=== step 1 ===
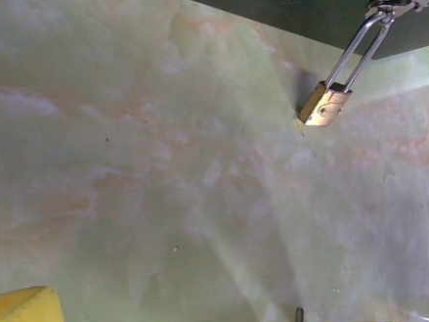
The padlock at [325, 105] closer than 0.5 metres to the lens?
yes
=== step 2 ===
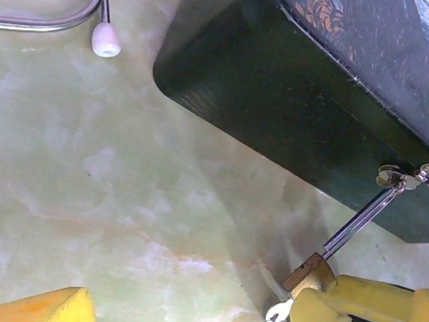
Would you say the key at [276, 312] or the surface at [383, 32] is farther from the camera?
Looks like the key at [276, 312].
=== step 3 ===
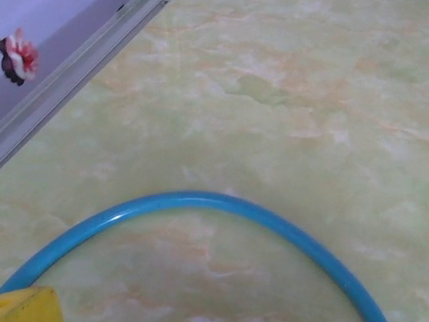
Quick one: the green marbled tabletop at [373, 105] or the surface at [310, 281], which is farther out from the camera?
My answer is the green marbled tabletop at [373, 105].
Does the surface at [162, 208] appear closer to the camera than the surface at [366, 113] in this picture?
yes
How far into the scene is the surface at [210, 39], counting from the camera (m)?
Its depth is about 0.324 metres.
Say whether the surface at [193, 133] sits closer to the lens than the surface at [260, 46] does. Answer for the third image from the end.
yes
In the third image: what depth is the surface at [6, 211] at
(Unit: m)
Around 0.215 metres.
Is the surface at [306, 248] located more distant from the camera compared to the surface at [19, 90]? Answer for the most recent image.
no
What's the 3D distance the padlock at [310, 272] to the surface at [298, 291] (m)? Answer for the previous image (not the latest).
0.011 metres
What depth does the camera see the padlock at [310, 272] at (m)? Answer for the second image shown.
Around 0.189 metres.
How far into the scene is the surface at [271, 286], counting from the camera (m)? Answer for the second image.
Approximately 0.203 metres.
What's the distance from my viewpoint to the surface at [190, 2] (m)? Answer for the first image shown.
Looks like 0.182 metres.
